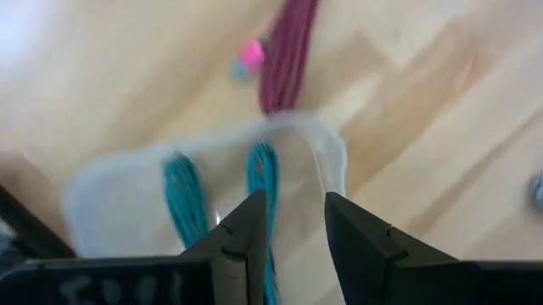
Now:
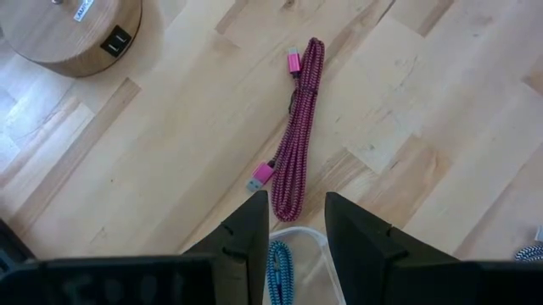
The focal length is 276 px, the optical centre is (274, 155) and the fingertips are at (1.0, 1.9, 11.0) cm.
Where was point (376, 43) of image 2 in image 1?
out of view
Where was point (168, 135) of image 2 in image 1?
out of view
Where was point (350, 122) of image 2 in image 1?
out of view
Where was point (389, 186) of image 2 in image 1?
[410, 85]
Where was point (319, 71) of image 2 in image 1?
out of view
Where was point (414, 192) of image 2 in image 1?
[439, 94]
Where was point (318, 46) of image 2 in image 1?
out of view
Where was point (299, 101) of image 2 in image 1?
out of view
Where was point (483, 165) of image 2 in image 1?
[532, 69]
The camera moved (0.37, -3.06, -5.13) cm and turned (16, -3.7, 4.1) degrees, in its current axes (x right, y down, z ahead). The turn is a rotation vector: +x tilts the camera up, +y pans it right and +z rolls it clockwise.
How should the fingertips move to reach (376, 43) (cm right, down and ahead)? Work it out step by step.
Same point in image 1: out of view, so can't triangulate
Depth by eye ≈ 26.2 cm
Right of the camera = (x - centre x) · depth / focal length = (376 - 274) · 26.2 / 276 = 9.7 cm
Down from the camera = (y - centre y) · depth / focal length = (43 - 155) · 26.2 / 276 = -10.6 cm
Offset = (right, down, depth) - fingertips = (9.7, -10.6, 26.2) - (1.0, 1.9, 11.0) = (8.7, -12.5, 15.2) cm
Is that point where the fingertips would close? no
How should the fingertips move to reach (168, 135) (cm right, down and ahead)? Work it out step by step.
Same point in image 1: out of view, so can't triangulate
Depth by eye ≈ 27.6 cm
Right of the camera = (x - centre x) · depth / focal length = (168 - 274) · 27.6 / 276 = -10.6 cm
Down from the camera = (y - centre y) · depth / focal length = (135 - 155) · 27.6 / 276 = -2.0 cm
Offset = (right, down, depth) - fingertips = (-10.6, -2.0, 27.6) - (1.0, 1.9, 11.0) = (-11.6, -3.9, 16.6) cm
Is that point where the fingertips would close? no
